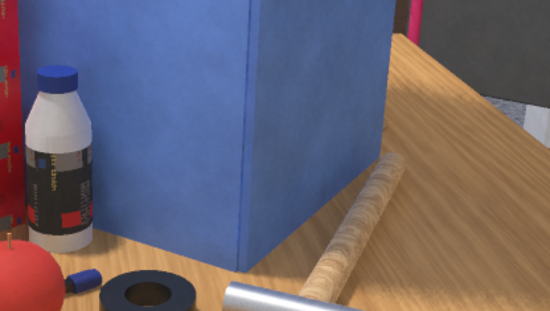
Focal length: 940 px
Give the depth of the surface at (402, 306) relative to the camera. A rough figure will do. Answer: ~0.68 metres
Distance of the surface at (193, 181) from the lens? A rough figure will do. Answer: ~0.70 metres
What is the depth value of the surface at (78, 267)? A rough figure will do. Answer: ~0.70 metres
